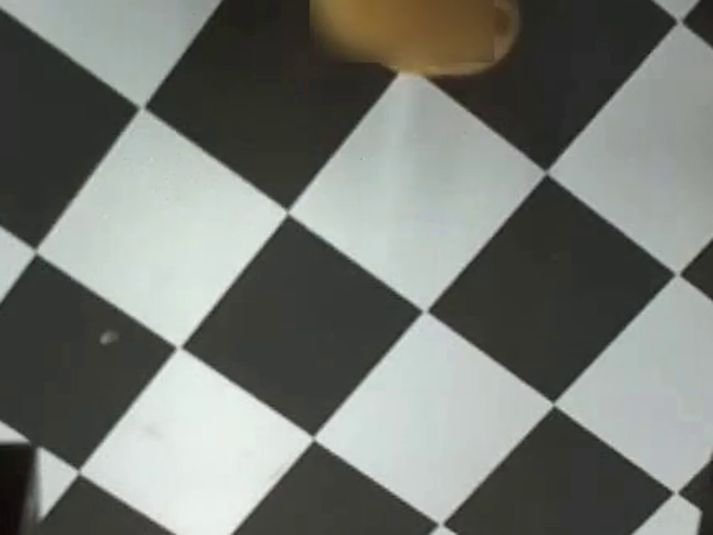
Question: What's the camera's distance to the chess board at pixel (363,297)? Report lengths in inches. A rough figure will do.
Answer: 11 inches

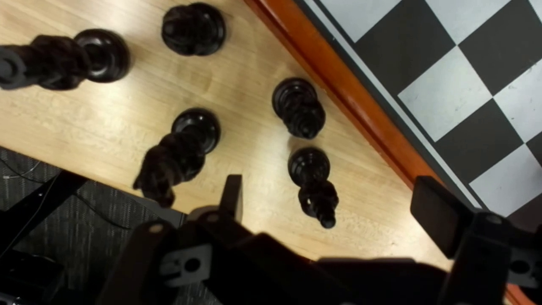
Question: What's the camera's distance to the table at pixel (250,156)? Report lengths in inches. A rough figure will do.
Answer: 8 inches

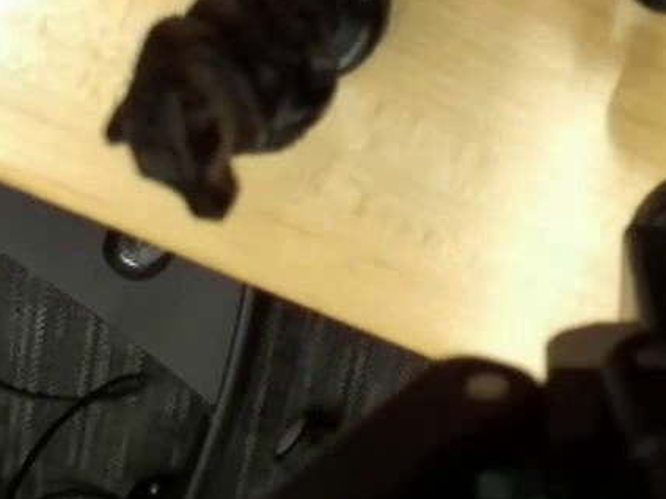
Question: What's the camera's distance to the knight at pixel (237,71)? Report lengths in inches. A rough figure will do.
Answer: 6 inches

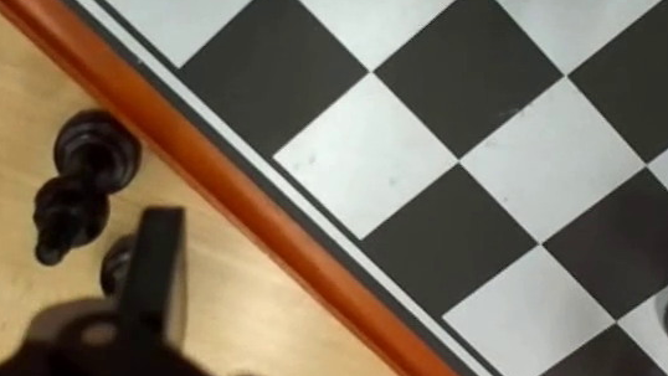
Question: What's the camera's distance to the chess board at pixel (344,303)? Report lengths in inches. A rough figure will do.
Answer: 12 inches

